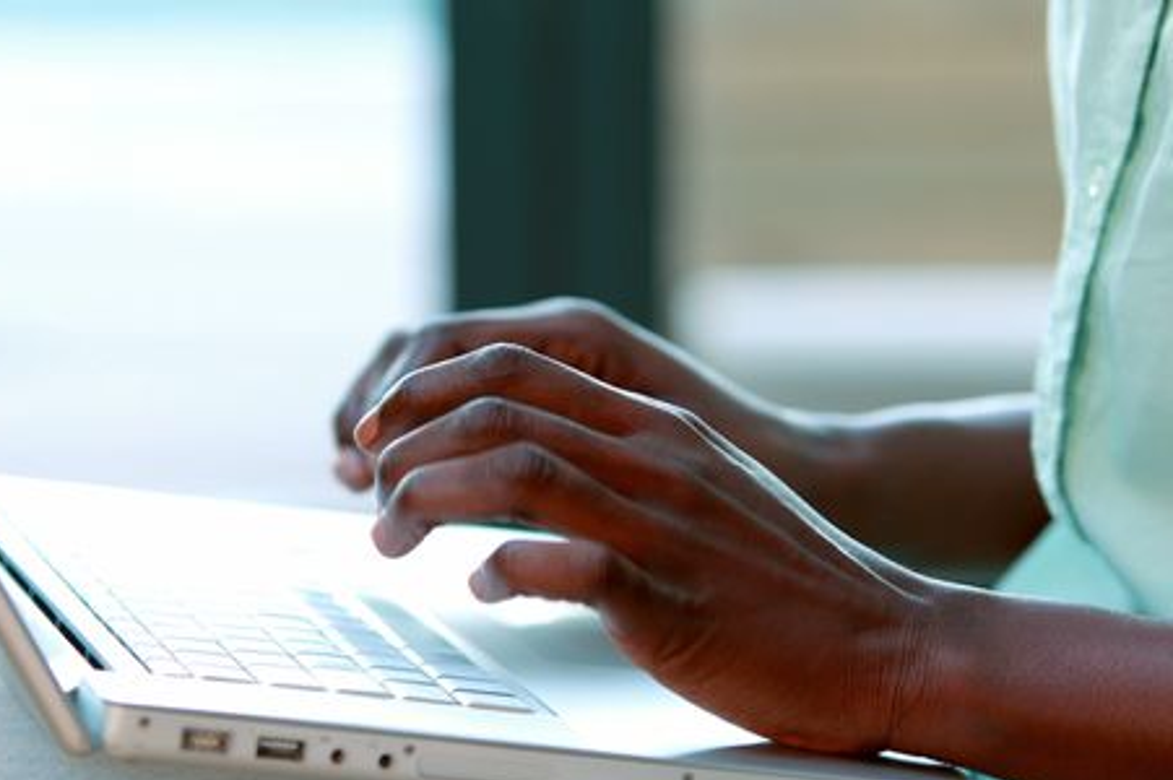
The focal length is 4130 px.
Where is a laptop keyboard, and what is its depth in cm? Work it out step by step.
Pixel: (300, 646)
Edge pixels: (76, 588), (534, 708)
Span in the image = sqrt((534 - 76)^2 + (708 - 588)^2) = 473 px
True span ≈ 12.5 cm
Depth = focal length * true span / span in the image = 4130 * 12.5 / 473 = 109.1 cm
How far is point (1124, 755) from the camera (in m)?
1.04
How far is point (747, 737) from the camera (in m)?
1.05
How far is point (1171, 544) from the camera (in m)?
1.17
